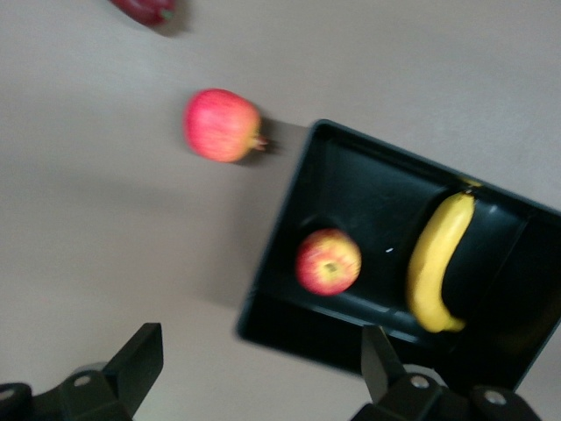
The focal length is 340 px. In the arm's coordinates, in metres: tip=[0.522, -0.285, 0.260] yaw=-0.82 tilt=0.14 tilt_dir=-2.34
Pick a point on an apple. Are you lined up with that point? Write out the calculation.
Apple: pixel (328, 254)
Going straight down, the gripper lands at: (273, 214)
Gap right in the picture: about 0.060 m
Gap up in the picture: about -0.030 m
Picture right, in the arm's axes = (cos(yaw), sin(yaw)) = (cos(-0.82), sin(-0.82)) = (0.682, -0.731)
Picture up, in the arm's axes = (-sin(yaw), cos(yaw)) = (0.731, 0.682)
Move = gap right * picture right + gap up * picture up = 0.060 * (0.682, -0.731) + (-0.030) * (0.731, 0.682) = (0.019, -0.064) m
Target = tip + move = (0.522, -0.285) + (0.019, -0.064) = (0.541, -0.349) m
Length of the move = sqrt(0.019^2 + (-0.064)^2) = 0.067 m
Lined up (within 0.02 m)? 0.067 >= 0.02, so no
